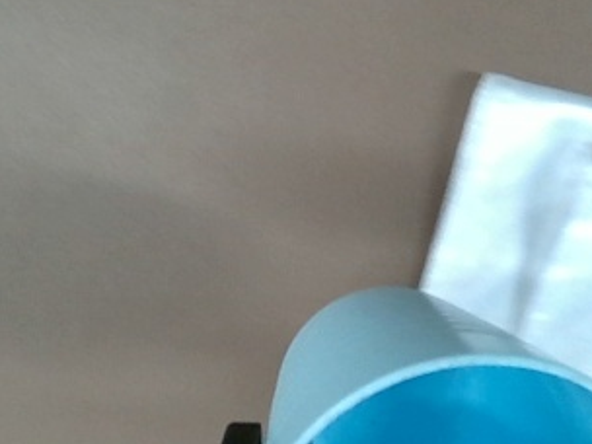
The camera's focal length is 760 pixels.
| depth at the spot at (133,2) (mm) | 286 |
| depth at the spot at (108,100) (mm) | 289 |
| depth at the spot at (489,388) (mm) | 206 |
| depth at the spot at (404,419) (mm) | 213 |
| depth at the spot at (65,306) (mm) | 296 |
